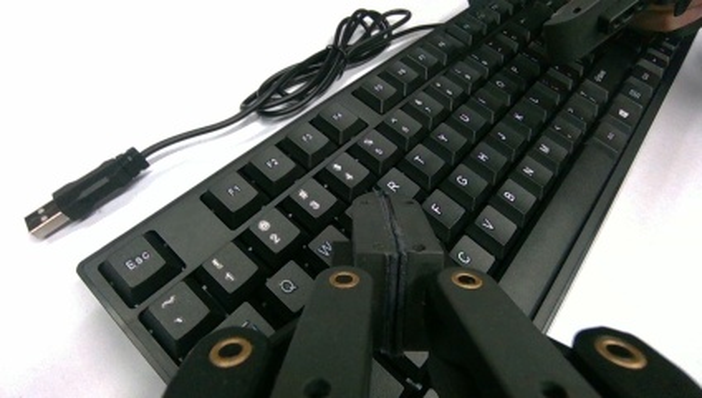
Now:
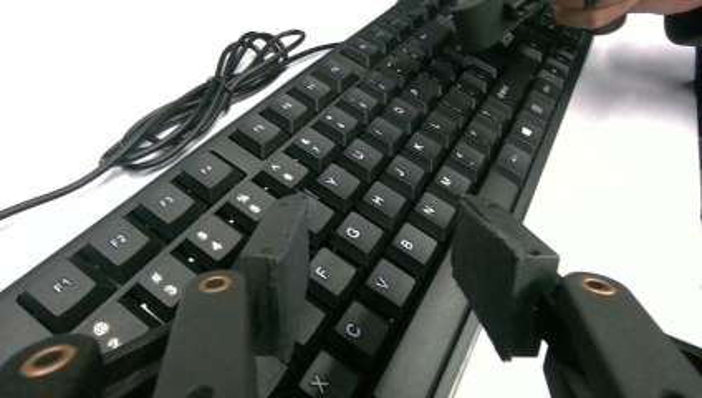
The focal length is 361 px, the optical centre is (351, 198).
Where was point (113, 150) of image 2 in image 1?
[251, 98]
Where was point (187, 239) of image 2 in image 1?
[325, 168]
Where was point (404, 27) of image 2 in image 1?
[504, 11]
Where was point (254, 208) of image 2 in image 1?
[377, 150]
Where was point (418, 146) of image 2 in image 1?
[518, 116]
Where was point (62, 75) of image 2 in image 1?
[206, 37]
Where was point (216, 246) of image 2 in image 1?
[348, 176]
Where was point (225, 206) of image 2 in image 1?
[354, 146]
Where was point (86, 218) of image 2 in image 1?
[232, 150]
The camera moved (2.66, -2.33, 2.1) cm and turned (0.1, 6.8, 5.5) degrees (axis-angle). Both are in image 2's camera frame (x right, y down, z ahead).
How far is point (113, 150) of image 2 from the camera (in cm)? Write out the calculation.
In image 1: (251, 98)
Lens distortion: small
Corrected for the turn = (251, 98) rotated by (-0.1, -6.8, -5.5) degrees = (194, 107)
Disparity in x = 194 - 113 = 81 px
Pixels from centre = 194 - 351 = -157 px
Depth = (focal length * move right - pixels from centre * move ahead) / disparity = (361 * 2.66 - (-157) * 2.1) / 81 = (960.26 - (-329.7)) / 81 = 1289.96 / 81 = 15.9 cm
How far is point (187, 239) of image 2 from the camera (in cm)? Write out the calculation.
In image 1: (325, 168)
Lens distortion: small
Corrected for the turn = (325, 168) rotated by (-0.1, -6.8, -5.5) degrees = (279, 173)
Disparity in x = 279 - 187 = 92 px
Pixels from centre = 279 - 351 = -72 px
Depth = (focal length * move right - pixels from centre * move ahead) / disparity = (361 * 2.66 - (-72) * 2.1) / 92 = (960.26 - (-151.2)) / 92 = 1111.46 / 92 = 12.1 cm
